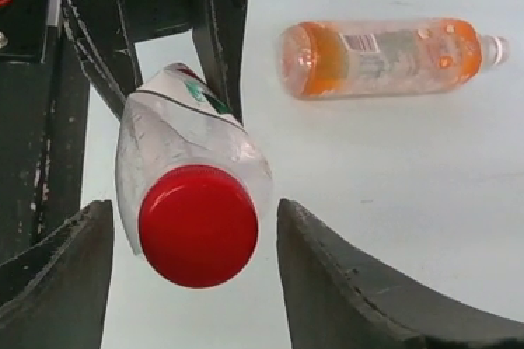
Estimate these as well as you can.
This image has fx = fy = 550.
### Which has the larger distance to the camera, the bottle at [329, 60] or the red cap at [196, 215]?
The bottle.

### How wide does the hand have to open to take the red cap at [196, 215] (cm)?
3.1 centimeters.

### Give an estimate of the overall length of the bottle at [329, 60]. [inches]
8.7 inches.

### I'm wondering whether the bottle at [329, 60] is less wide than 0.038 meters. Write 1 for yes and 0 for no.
0

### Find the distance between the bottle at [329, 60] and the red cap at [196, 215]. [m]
0.346 meters.

